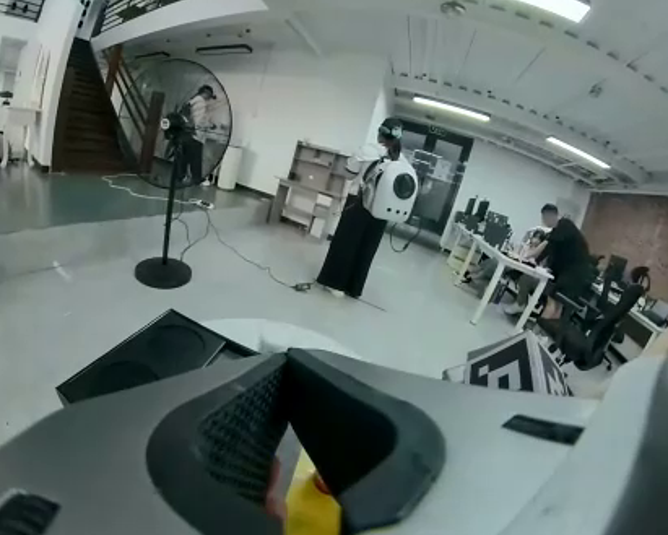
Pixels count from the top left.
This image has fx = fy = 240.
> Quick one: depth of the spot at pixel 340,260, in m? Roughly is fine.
2.24 m from the camera.
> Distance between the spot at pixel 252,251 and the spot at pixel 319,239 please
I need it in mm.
Roughly 1262 mm in a straight line.
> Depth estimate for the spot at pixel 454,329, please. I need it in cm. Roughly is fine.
Approximately 245 cm.
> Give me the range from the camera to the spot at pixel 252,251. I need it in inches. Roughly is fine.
The camera is 100 in from the spot at pixel 252,251.
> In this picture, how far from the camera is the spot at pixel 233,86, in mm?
The camera is 3366 mm from the spot at pixel 233,86.
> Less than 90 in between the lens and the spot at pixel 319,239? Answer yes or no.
no
